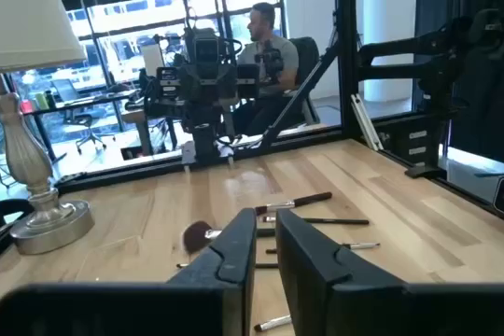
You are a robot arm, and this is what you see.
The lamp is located 419 millimeters from the end effector's fingertips.
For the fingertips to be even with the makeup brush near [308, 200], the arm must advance 347 millimeters.
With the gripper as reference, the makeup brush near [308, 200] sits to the right.
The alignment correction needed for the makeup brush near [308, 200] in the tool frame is 101 millimeters right and 156 millimeters down.
